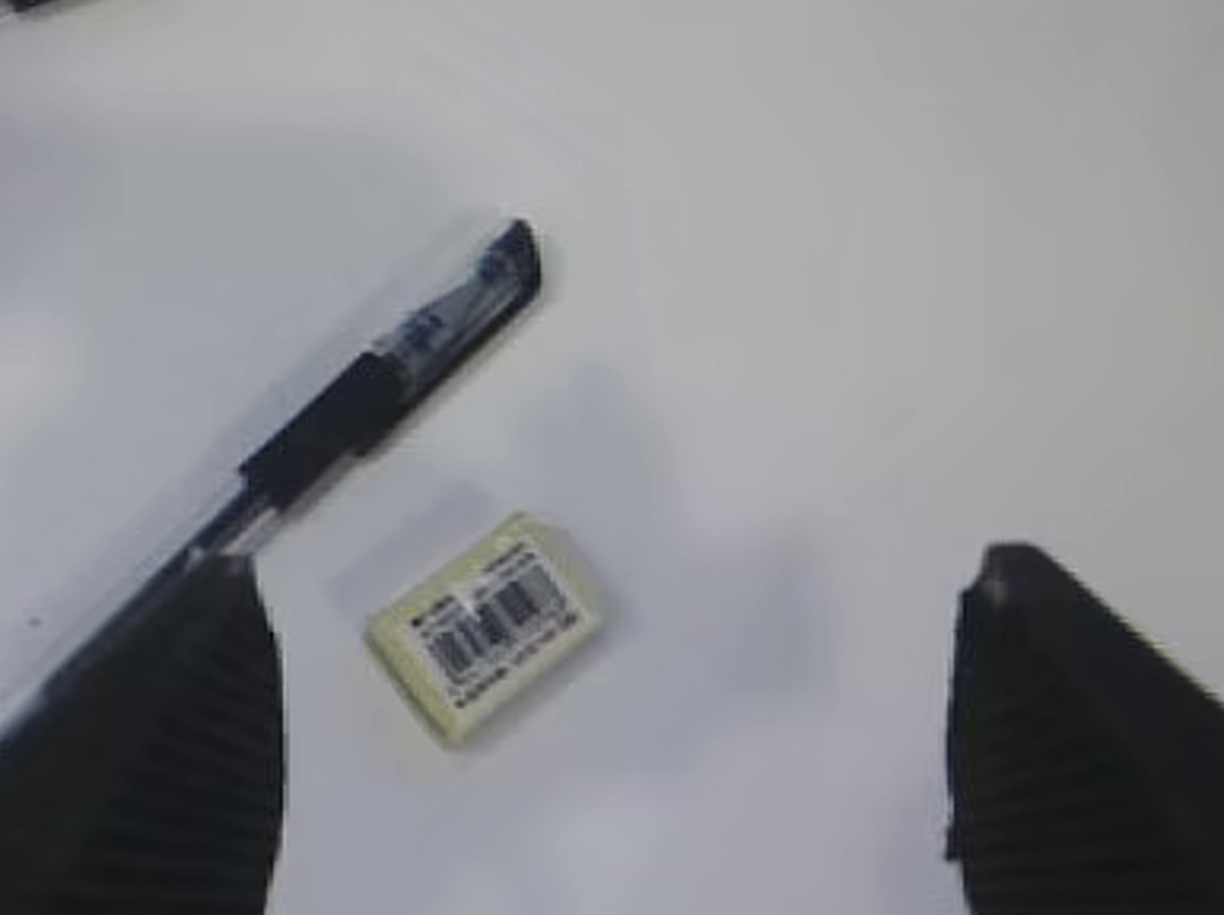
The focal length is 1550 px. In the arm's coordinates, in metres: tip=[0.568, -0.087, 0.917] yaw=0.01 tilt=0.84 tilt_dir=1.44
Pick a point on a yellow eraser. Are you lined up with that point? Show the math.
Yellow eraser: pixel (510, 611)
Spot straight below the gripper: (457, 767)
Error right in the picture ≈ 0.006 m
Error up in the picture ≈ 0.022 m
Picture right, in the arm's axes = (cos(yaw), sin(yaw)) = (cos(0.01), sin(0.01)) = (1.000, 0.010)
Picture up, in the arm's axes = (-sin(yaw), cos(yaw)) = (-0.010, 1.000)
Move = error right × picture right + error up × picture up = 0.006 × (1.000, 0.010) + 0.022 × (-0.010, 1.000) = (0.006, 0.022) m
New position = tip + move = (0.568, -0.087) + (0.006, 0.022) = (0.574, -0.065) m
Distance to move = √(0.006² + 0.022²) = 0.023 m
Lined up (within 0.02 m)? 0.023 ≥ 0.02, so no
